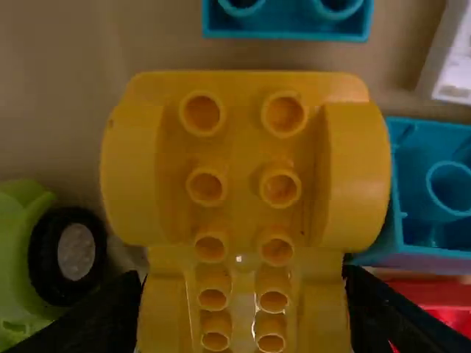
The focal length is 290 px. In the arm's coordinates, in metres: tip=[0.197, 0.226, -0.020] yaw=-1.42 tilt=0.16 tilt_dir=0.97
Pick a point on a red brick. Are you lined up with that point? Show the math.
Red brick: at (441, 294)
Where the gripper would land: (243, 283)
Gap right in the image ≈ 0.063 m
Gap up in the image ≈ 0.000 m
Image right, in the arm's axes = (cos(yaw), sin(yaw)) = (cos(-1.42), sin(-1.42)) = (0.150, -0.989)
Image up, in the arm's axes = (-sin(yaw), cos(yaw)) = (0.989, 0.150)
Move = gap right * image right + gap up * image up = 0.063 * (0.150, -0.989) + 0.000 * (0.989, 0.150) = (0.009, -0.062) m
New position = tip + move = (0.197, 0.226) + (0.009, -0.062) = (0.206, 0.164) m
Length of the move = sqrt(0.009^2 + (-0.062)^2) = 0.063 m
Lined up (within 0.02 m)? 0.063 >= 0.02, so no
